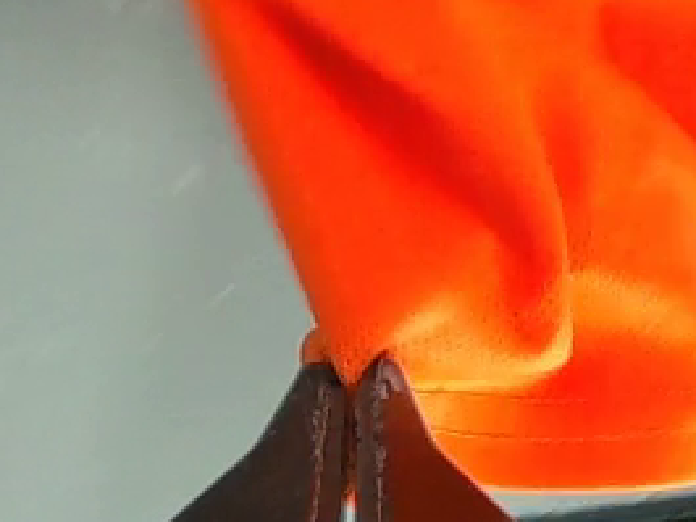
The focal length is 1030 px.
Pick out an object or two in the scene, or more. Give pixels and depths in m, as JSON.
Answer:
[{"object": "orange cloth", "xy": [542, 93], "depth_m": 0.205}]

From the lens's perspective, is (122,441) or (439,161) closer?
(439,161)

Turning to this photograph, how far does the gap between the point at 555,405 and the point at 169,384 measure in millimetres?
134

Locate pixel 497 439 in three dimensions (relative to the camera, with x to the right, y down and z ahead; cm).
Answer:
(2.5, 3.0, 17.5)

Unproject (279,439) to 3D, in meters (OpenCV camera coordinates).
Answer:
(-0.007, 0.019, 0.109)

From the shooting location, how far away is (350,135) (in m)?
0.17

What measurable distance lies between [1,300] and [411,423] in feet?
0.51

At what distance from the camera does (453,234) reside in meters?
0.16

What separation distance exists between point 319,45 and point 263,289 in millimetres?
107

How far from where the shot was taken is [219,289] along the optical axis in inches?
10.60

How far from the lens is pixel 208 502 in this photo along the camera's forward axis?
0.09m

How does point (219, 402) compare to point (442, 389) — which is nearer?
point (442, 389)

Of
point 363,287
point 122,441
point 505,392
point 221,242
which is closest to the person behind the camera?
point 363,287

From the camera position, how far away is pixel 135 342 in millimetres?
268

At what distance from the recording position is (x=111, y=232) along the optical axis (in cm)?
24.2

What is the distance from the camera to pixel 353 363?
138 millimetres

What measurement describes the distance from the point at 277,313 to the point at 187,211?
4.9cm

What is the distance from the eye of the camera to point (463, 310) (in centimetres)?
15.5
